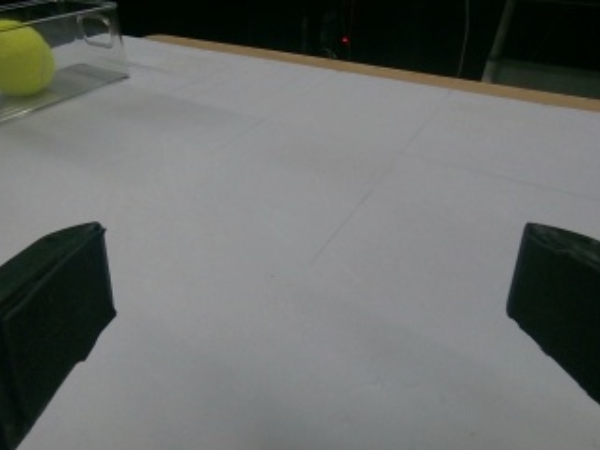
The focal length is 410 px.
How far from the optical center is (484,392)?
0.495ft

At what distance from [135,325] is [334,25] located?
187.6 cm

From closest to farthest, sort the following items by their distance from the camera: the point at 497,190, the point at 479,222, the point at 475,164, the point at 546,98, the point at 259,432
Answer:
1. the point at 259,432
2. the point at 479,222
3. the point at 497,190
4. the point at 475,164
5. the point at 546,98

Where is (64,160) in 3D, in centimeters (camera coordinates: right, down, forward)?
(-17.1, -4.7, 28.4)

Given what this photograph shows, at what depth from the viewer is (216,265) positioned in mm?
200

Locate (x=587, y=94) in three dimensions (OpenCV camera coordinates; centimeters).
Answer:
(92.7, -42.2, 136.9)

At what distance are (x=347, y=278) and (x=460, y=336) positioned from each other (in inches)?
2.11

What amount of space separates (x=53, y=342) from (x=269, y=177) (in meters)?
0.209

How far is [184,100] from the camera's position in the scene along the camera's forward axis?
1.240 feet

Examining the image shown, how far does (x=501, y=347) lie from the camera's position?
0.547 ft

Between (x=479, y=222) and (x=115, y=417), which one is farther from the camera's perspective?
(x=479, y=222)

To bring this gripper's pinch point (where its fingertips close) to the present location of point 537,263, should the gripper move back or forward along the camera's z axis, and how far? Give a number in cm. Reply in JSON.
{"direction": "back", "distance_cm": 2.9}

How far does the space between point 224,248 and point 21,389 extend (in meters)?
0.152

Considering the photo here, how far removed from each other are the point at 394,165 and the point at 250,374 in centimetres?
18.0

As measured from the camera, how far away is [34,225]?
223mm

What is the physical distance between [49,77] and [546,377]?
424 mm

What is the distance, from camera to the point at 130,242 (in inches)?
8.39

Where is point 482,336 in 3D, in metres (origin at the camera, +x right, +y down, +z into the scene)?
(0.074, 0.046, 0.171)

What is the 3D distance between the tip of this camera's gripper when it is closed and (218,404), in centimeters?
7.2

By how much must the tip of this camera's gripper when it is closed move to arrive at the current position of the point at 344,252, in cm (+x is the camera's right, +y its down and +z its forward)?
(2.0, 0.7, 9.7)

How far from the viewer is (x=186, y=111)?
0.356 meters

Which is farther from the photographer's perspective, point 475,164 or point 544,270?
point 475,164

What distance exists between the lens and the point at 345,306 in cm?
18.1

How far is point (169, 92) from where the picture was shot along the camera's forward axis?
393mm

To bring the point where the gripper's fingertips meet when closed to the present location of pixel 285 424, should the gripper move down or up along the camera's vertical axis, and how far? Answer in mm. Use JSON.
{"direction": "down", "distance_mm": 62}

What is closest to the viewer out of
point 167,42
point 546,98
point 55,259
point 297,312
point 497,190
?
point 55,259
